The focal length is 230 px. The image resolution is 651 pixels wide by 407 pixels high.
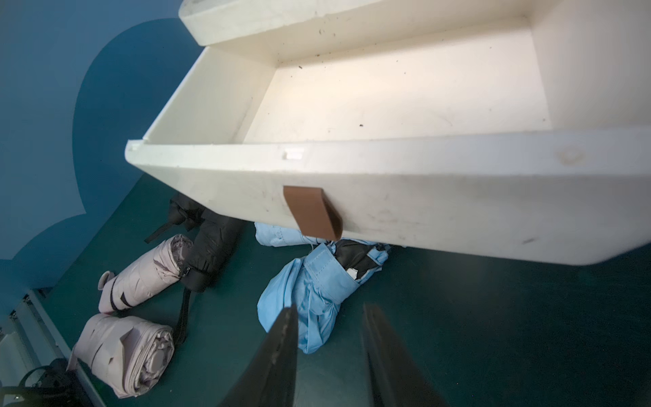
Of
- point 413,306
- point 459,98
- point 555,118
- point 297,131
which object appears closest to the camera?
point 555,118

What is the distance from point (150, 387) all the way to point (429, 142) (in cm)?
41.1

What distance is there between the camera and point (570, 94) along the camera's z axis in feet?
0.388

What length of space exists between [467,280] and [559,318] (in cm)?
7.4

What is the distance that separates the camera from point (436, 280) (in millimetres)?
254

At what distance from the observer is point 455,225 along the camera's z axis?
0.324ft

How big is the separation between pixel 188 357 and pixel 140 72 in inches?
24.35

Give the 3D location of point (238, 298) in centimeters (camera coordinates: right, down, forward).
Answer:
(-12.2, 13.9, 32.2)

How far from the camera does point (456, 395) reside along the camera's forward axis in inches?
8.06

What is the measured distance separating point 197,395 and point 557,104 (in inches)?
16.71

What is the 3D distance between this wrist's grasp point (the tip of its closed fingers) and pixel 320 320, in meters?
0.158

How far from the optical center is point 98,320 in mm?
340

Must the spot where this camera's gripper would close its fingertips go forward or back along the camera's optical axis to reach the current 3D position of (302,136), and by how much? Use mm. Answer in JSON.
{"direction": "forward", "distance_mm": 102}

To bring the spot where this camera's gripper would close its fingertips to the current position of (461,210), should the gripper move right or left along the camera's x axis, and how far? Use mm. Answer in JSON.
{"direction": "right", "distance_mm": 53}

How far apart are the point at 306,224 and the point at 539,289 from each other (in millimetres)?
253

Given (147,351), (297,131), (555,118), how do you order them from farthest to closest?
(147,351) → (297,131) → (555,118)

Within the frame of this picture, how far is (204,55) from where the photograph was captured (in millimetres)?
186

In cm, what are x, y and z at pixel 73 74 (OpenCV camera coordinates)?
(-53.1, -23.1, 47.9)

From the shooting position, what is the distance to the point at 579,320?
0.203 meters

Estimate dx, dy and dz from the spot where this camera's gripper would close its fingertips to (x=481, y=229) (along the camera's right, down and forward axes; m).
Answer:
(0.066, -0.036, 0.001)

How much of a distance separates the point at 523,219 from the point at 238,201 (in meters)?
0.140

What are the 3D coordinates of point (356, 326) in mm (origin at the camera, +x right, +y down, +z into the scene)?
(35, 140, 258)

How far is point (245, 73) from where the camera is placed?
216 millimetres

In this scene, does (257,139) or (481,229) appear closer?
(481,229)

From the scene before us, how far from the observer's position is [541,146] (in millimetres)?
68

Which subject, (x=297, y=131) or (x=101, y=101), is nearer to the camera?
(x=297, y=131)

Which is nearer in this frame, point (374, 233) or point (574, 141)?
point (574, 141)
